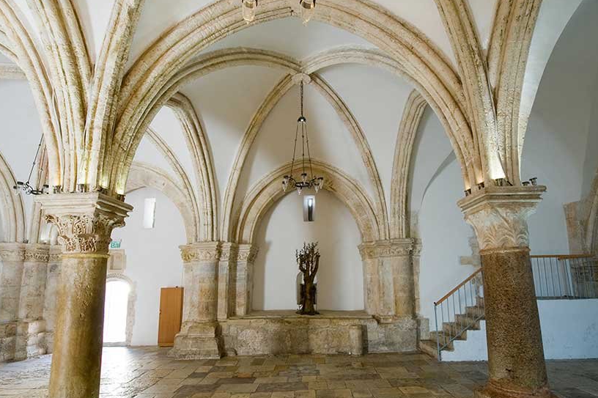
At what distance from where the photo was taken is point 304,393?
480 cm

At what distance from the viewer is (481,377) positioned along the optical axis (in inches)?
215

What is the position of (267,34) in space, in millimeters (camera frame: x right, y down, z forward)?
(-512, -2694, 5813)

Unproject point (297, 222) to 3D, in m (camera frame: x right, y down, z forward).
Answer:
(-0.05, 0.69, 9.93)

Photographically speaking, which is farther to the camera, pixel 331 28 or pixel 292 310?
pixel 292 310

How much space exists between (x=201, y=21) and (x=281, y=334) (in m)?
6.26

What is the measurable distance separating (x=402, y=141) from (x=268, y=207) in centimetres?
384

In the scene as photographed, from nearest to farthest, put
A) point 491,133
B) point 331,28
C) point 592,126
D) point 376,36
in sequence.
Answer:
point 491,133 → point 376,36 → point 331,28 → point 592,126

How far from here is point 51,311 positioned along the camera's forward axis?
8.54 m

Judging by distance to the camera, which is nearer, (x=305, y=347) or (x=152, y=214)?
(x=305, y=347)

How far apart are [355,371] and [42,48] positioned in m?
6.54

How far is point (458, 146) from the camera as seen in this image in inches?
172

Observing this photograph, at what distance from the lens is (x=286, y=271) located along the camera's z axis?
31.9ft

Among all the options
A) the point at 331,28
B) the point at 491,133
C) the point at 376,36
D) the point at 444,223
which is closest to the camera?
the point at 491,133

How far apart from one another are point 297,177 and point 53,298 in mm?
6997

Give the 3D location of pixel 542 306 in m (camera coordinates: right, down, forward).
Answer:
(4.81, 2.12, 6.76)

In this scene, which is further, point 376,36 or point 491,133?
point 376,36

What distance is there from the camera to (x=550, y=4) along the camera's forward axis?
3979 mm

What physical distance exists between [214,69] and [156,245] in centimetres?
587

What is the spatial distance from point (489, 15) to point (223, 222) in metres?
6.42

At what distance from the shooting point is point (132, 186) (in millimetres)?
9406

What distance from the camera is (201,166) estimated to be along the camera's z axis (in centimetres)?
789

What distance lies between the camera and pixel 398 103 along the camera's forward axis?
23.6ft
